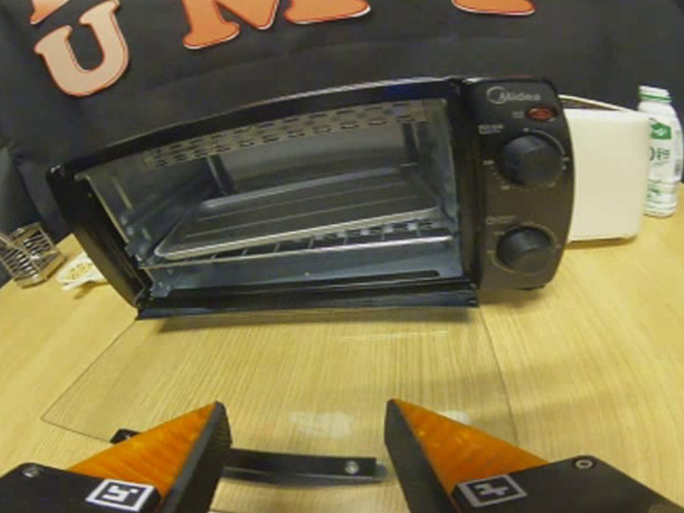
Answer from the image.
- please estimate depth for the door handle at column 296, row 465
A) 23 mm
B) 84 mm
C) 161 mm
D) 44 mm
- C
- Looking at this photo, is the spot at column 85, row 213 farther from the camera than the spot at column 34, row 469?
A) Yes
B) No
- A
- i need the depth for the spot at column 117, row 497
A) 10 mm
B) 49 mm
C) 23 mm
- B
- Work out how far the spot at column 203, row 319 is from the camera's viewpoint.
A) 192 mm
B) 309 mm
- B
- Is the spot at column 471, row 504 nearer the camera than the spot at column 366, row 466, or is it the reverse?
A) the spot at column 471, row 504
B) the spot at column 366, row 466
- A
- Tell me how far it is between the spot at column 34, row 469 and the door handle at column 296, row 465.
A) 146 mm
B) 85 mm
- A
